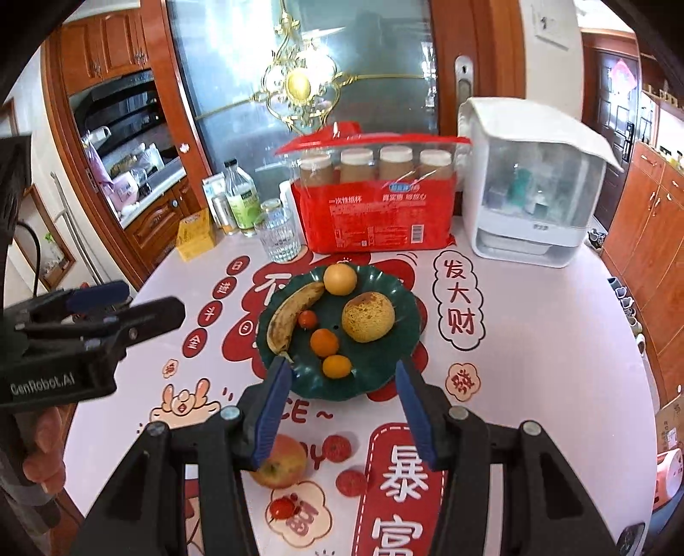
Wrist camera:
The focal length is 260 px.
What's the distance to the apple at (280, 466) from the camera position? Use centimetres.
21.2 centimeters
Is the spot at pixel (438, 492) or the spot at pixel (123, 347) the nearer one?
the spot at pixel (123, 347)
what is distance of the spot at pixel (389, 167) to the camera
Use centimetres.
37.1 centimeters
Which one is more in the foreground, the spot at pixel (388, 116) or the spot at pixel (265, 368)?
the spot at pixel (265, 368)
Given the spot at pixel (361, 464) and the spot at pixel (249, 288), return the one farther from the camera.
the spot at pixel (249, 288)
what's the real distance the apple at (280, 466) to the spot at pixel (265, 368)
Use centimetres.
16.2 centimeters
